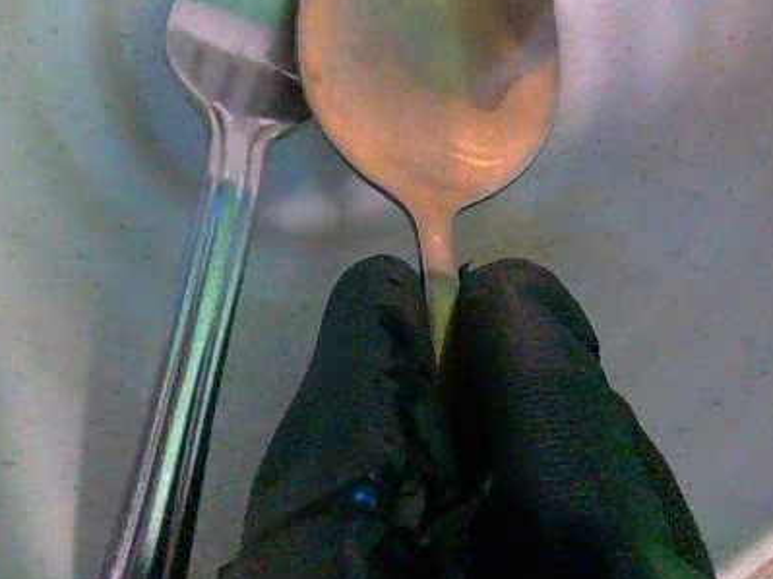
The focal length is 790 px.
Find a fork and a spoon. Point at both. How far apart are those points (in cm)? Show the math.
Fork: at (229, 97), depth ≈ 10.6 cm
Spoon: at (427, 18), depth ≈ 10.7 cm
Gap in the image plane ≈ 2.9 cm
Depth gap = 10.7 − 10.6 = 0.1 cm
Distance = √(gap in the image plane² + depth gap²) = √(2.9² + 0.1²) = 2.9 cm
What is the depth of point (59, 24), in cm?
10.6
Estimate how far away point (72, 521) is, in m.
0.09
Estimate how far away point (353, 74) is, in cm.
10.5
